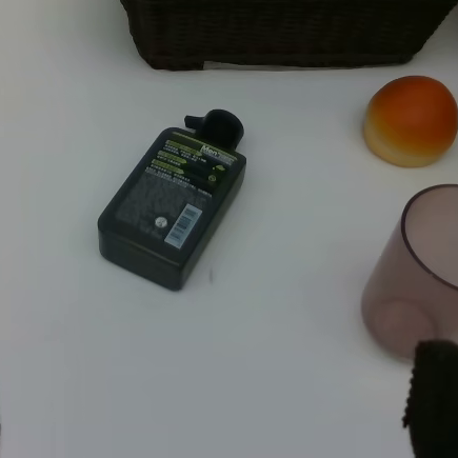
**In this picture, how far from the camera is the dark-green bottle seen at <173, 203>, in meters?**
0.406 m

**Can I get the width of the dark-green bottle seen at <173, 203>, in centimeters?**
6.5 cm

